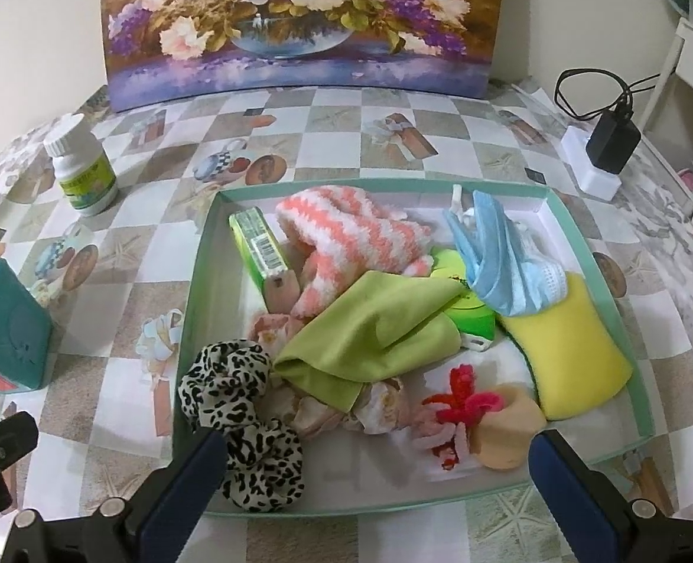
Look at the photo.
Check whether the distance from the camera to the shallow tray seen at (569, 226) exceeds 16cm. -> Yep.
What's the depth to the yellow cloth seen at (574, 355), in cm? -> Roughly 18.8cm.
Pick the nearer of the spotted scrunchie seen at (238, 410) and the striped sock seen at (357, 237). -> The spotted scrunchie.
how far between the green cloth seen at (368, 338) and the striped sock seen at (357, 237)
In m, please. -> Roughly 0.059m.
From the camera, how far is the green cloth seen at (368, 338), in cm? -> Roughly 18.2cm.
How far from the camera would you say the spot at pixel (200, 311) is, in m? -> Roughly 0.226m.
